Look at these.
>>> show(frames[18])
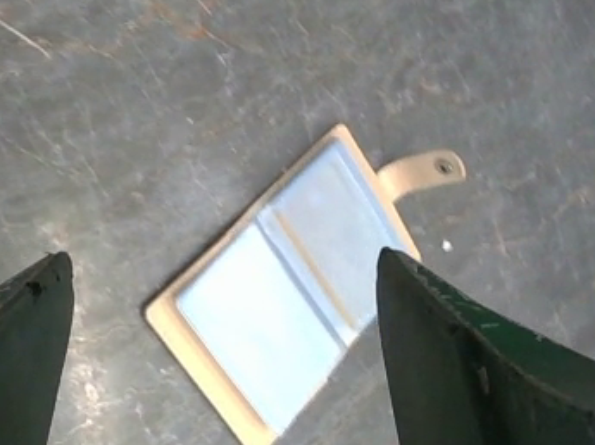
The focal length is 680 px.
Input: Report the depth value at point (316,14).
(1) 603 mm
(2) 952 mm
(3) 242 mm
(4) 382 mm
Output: (4)
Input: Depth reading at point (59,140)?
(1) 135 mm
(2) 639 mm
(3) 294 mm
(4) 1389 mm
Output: (3)
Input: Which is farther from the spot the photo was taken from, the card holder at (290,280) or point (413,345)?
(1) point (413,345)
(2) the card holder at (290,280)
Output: (2)
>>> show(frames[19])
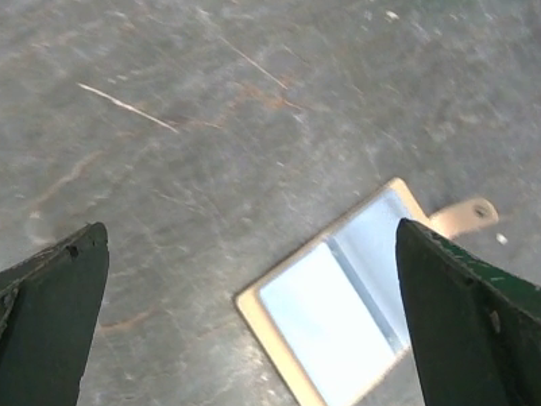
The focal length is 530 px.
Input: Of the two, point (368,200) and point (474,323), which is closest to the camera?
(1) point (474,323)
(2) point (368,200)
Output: (1)
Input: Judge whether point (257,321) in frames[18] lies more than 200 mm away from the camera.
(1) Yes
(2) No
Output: (1)
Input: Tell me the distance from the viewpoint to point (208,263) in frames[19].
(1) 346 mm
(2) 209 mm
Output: (1)
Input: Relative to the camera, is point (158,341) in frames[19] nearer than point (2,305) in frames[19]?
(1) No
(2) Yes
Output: (1)
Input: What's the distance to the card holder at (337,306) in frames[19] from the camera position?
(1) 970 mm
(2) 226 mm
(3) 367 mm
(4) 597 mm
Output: (3)
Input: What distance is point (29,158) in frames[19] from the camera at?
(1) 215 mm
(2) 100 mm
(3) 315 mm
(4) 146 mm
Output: (3)
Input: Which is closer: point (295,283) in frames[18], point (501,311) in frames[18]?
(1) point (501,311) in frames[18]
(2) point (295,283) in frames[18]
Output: (2)
